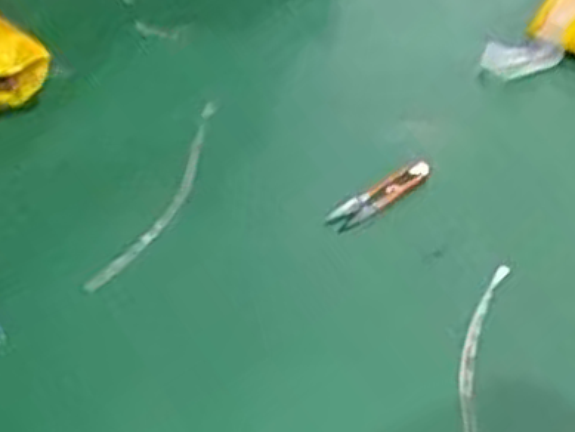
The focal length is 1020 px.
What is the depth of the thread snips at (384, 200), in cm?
91.0
